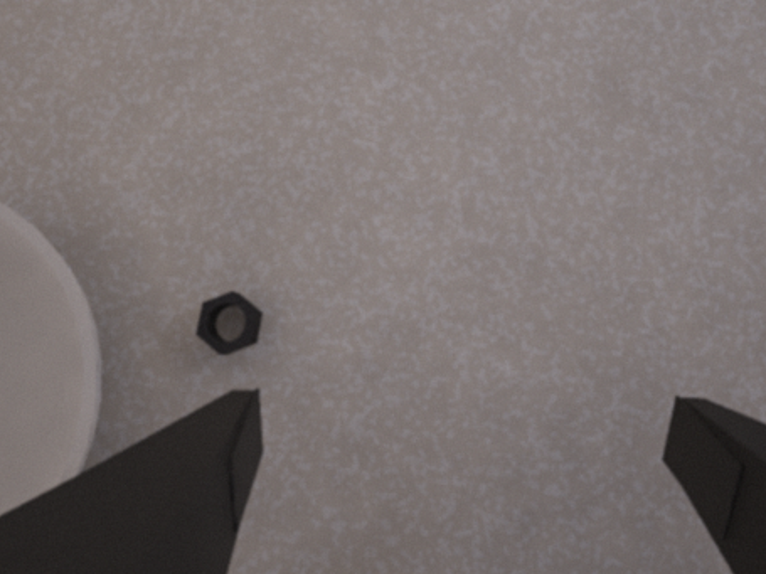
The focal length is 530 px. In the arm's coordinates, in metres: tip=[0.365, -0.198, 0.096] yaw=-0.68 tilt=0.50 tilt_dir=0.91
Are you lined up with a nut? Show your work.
Nut: pixel (211, 324)
Spot straight below the gripper: (442, 404)
Gap right in the image ≈ -0.068 m
Gap up in the image ≈ 0.022 m
Image right, in the arm's axes = (cos(yaw), sin(yaw)) = (cos(-0.68), sin(-0.68)) = (0.778, -0.629)
Image up, in the arm's axes = (-sin(yaw), cos(yaw)) = (0.629, 0.778)
Move = gap right × image right + gap up × image up = -0.068 × (0.778, -0.629) + 0.022 × (0.629, 0.778) = (-0.039, 0.060) m
New position = tip + move = (0.365, -0.198) + (-0.039, 0.060) = (0.326, -0.138) m
Distance to move = √((-0.039)² + 0.060²) = 0.072 m
Lined up (within 0.02 m)? 0.072 ≥ 0.02, so no
